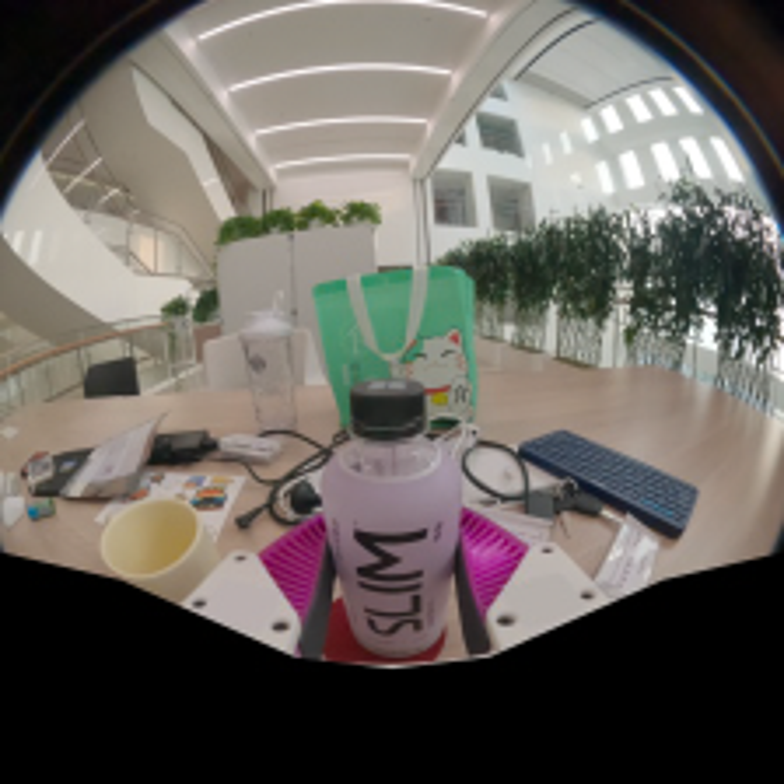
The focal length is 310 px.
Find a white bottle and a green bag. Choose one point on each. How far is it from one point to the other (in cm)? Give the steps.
White bottle: at (390, 495), depth ≈ 9.6 cm
Green bag: at (418, 323), depth ≈ 46.4 cm
Offset in the image plane ≈ 14.2 cm
Depth offset = 46.4 − 9.6 = 36.8 cm
Total distance = √(offset in the image plane² + depth offset²) = √(14.2² + 36.8²) = 39.4 cm
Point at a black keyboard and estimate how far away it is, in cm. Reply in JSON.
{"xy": [607, 481], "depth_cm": 28.8}
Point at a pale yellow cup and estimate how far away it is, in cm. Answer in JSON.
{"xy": [162, 547], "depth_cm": 16.9}
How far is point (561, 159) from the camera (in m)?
3.378
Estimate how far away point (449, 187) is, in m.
5.703
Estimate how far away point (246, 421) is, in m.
0.575
